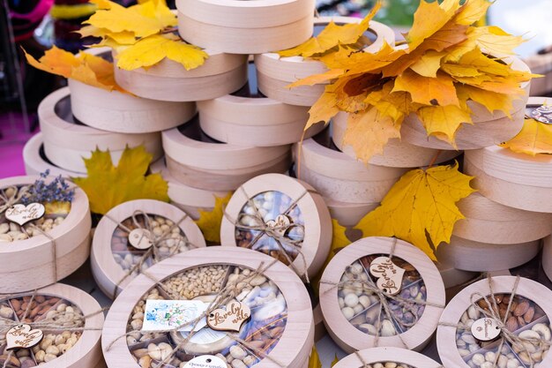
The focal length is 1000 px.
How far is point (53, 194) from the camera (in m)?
1.42
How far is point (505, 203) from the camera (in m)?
1.31
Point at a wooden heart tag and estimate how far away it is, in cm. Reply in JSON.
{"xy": [229, 317], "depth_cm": 127.1}
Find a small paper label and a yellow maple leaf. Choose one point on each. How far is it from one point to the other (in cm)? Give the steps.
Small paper label: pixel (173, 314), depth ~ 128.0 cm
Yellow maple leaf: pixel (421, 207), depth ~ 136.5 cm
Offset in the image plane ~ 35.7 cm
Depth offset = 136.5 - 128.0 = 8.5 cm
Total distance = sqrt(offset in the image plane**2 + depth offset**2) = sqrt(35.7**2 + 8.5**2) = 36.7 cm
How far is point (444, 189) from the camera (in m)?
1.34
